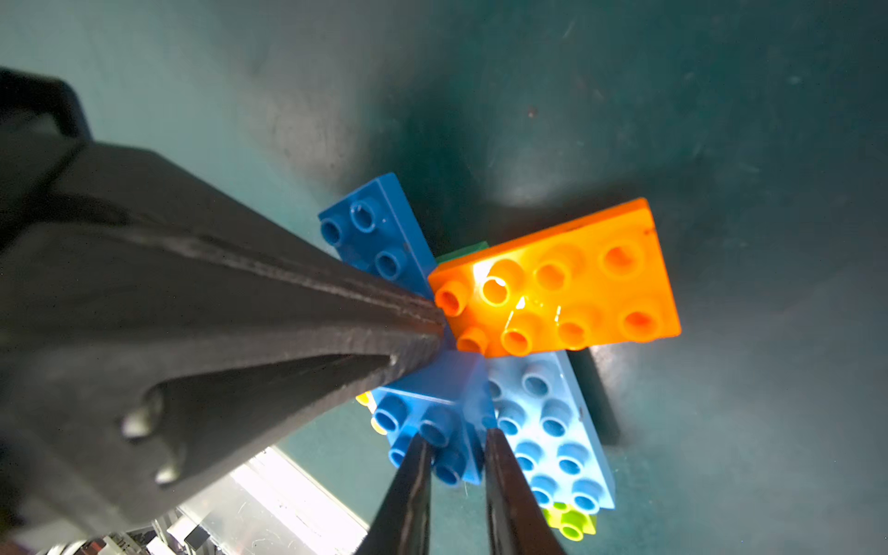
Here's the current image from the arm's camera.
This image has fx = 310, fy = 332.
The arm brings its fingertips to the orange brick @ (571, 286) by translating the gripper 1.3 inches right, 1.9 inches up and 0.5 inches forward.
Measured sideways from the fingers, the position of the square blue brick @ (544, 421) is 1.3 inches right.
Measured along the approach axis, the fingertips are short of the square blue brick @ (544, 421) by 0.5 inches.
